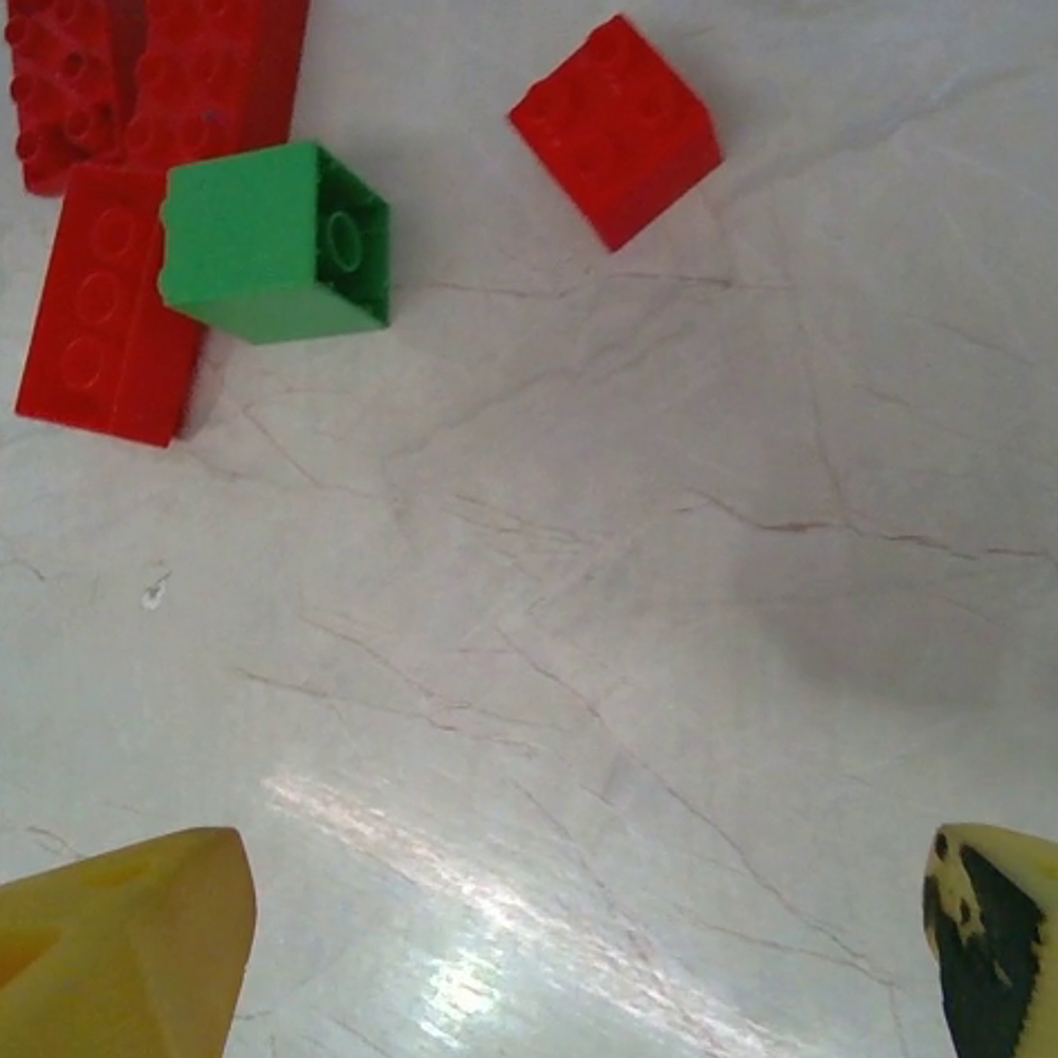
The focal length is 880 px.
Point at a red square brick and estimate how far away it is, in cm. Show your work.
Position in the image: (617, 128)
Opposite edges: (561, 64), (675, 199)
Apparent size = sqrt((675 - 561)^2 + (199 - 64)^2) = 177 px
Physical size ≈ 3.6 cm
Distance from the camera = focal length * physical size / apparent size = 880 * 3.6 / 177 = 17.9 cm
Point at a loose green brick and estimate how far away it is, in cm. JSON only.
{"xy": [276, 240], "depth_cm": 18.5}
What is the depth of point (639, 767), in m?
0.184
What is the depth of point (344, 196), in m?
0.200
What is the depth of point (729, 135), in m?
0.188
